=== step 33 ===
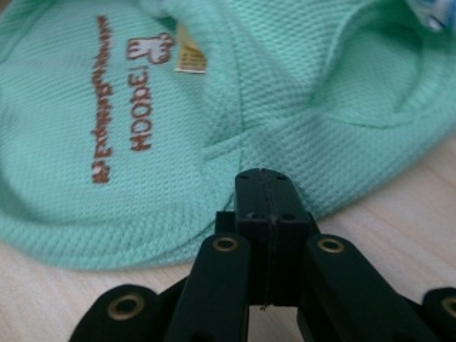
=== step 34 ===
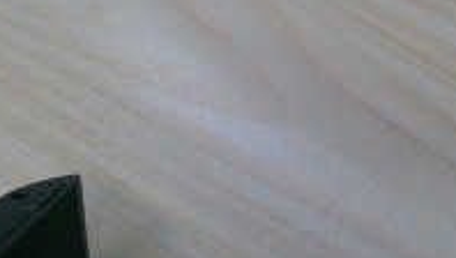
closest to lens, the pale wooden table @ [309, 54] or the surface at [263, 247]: the surface at [263, 247]
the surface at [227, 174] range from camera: 10.8 cm
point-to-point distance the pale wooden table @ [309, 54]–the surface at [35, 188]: 7.2 cm
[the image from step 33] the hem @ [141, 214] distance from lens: 9.7 cm
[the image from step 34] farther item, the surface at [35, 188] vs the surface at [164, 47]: the surface at [164, 47]
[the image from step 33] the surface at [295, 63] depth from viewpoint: 9.9 cm
